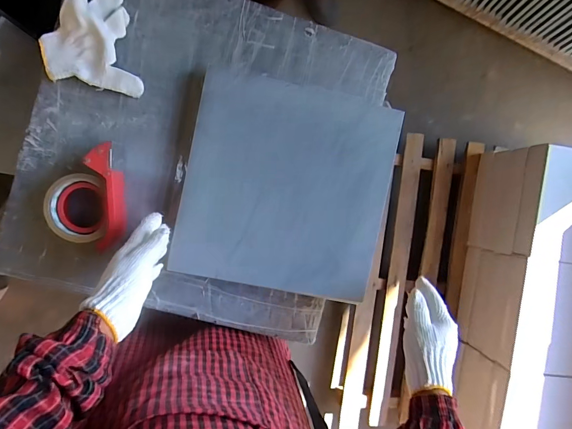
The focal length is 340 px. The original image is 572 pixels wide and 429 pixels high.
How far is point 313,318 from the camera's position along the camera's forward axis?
55.7 cm

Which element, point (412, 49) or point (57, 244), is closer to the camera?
point (57, 244)

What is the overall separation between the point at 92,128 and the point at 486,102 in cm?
138.4

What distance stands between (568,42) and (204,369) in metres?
1.49

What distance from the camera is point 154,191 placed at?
50.4cm

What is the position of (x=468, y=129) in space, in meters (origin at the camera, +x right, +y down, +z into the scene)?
(0.726, -0.339, 1.375)

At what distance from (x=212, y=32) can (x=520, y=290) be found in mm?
1002

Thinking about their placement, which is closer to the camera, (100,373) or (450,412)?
(100,373)

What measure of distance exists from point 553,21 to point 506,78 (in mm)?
229

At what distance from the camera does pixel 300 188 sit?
1.685ft

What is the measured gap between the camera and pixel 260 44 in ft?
1.69

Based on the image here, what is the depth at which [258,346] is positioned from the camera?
533 millimetres

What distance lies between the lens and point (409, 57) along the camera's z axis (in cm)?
112.0

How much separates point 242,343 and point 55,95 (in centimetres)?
46.2

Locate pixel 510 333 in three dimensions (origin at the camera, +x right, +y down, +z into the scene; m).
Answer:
(0.622, 0.330, 0.977)

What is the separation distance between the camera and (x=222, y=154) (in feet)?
1.58

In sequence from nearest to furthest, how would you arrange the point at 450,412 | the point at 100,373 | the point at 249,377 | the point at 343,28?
the point at 100,373, the point at 450,412, the point at 249,377, the point at 343,28

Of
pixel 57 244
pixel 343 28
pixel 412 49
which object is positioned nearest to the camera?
pixel 57 244

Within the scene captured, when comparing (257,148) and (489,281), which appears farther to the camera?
(489,281)

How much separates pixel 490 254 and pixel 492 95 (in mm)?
631

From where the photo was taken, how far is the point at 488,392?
3.339 ft

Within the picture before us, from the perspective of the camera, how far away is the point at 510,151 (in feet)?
3.56

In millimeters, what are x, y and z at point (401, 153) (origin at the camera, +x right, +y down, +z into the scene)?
(383, -205, 1138)
